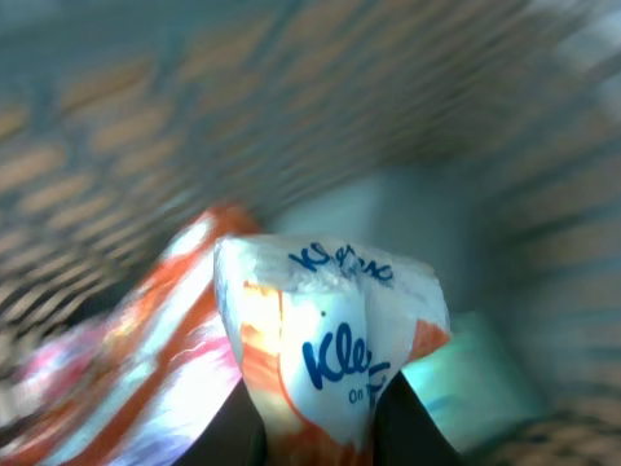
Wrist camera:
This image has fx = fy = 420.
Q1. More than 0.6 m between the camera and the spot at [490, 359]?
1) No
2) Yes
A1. 1

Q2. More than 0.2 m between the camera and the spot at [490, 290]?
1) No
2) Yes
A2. 2

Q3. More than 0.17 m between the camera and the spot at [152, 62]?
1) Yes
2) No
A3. 2

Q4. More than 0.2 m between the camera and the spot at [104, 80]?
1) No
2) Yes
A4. 1

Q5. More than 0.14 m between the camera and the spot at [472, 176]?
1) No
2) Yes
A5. 2

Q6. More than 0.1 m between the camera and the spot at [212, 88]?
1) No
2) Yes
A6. 2

